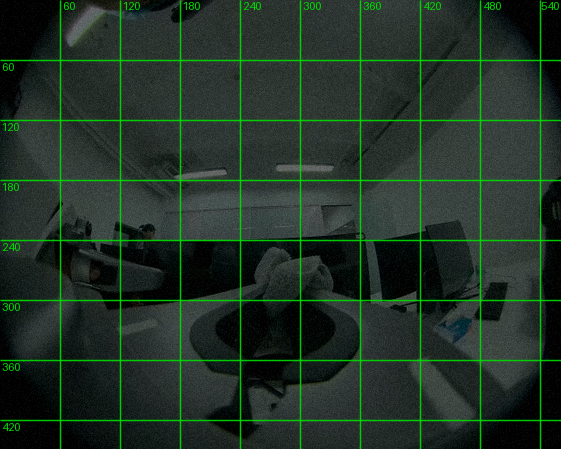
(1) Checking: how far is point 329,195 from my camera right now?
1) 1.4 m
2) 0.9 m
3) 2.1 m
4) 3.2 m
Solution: 4)
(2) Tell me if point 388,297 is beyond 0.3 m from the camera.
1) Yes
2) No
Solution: 1)
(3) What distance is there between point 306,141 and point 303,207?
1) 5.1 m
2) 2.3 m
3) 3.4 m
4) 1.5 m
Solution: 4)
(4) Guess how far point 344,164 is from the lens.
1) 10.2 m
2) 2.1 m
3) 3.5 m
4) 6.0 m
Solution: 3)
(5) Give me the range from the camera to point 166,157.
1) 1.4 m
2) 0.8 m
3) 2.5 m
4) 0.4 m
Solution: 3)
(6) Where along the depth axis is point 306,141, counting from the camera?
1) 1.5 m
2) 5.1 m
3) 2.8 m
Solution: 3)
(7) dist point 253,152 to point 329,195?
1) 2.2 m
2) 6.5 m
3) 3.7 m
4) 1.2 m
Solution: 1)
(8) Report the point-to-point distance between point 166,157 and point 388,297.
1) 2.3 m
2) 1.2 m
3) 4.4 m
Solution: 3)
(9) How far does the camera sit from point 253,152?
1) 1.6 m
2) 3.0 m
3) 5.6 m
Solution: 2)
